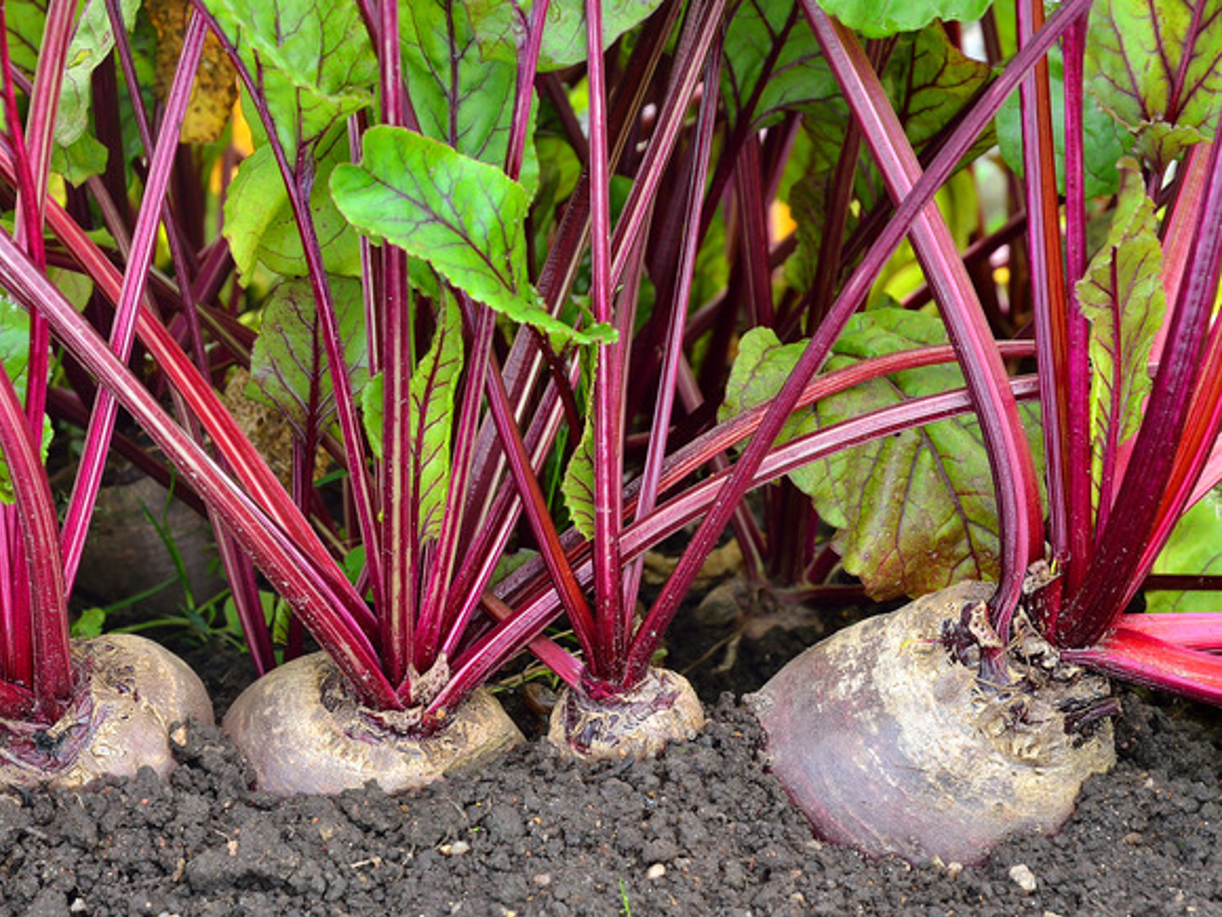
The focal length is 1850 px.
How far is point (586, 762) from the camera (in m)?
0.543
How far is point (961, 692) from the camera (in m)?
0.515
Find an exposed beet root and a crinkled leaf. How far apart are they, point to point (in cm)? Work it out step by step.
Exposed beet root: at (930, 734), depth ≈ 51.7 cm
Crinkled leaf: at (1121, 317), depth ≈ 48.2 cm
Difference across the image ≈ 12.1 cm
Depth difference = 51.7 − 48.2 = 3.5 cm
Straight-line distance = √(difference across the image² + depth difference²) = √(12.1² + 3.5²) = 12.6 cm
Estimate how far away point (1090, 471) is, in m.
0.500
